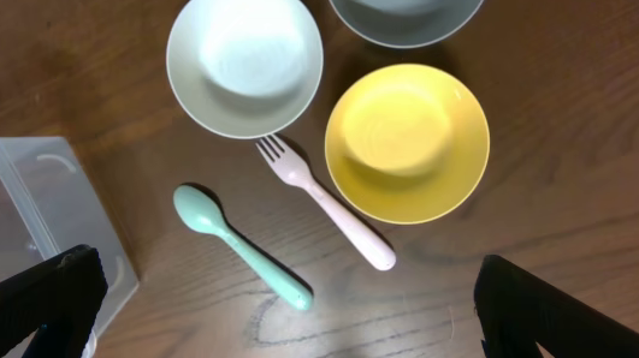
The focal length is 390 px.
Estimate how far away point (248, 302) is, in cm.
36.1
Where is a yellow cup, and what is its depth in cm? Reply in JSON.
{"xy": [406, 136], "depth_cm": 32.9}
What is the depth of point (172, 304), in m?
0.369
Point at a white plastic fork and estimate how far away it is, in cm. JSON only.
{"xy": [285, 163], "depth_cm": 33.6}
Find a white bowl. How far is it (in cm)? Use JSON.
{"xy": [246, 41], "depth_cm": 33.6}
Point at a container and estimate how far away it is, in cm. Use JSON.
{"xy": [3, 207], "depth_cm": 37.5}
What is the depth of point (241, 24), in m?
0.333
